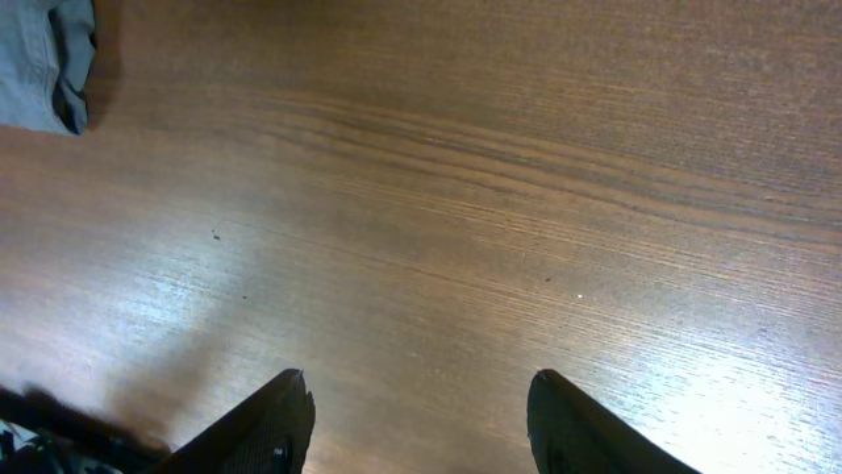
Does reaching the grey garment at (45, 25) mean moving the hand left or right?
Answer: left
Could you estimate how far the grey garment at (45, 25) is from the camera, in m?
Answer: 0.314
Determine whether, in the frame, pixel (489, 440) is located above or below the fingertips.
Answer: below
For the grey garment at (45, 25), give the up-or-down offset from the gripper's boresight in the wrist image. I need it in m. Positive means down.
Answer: -0.082
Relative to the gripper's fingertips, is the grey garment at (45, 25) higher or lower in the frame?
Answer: higher
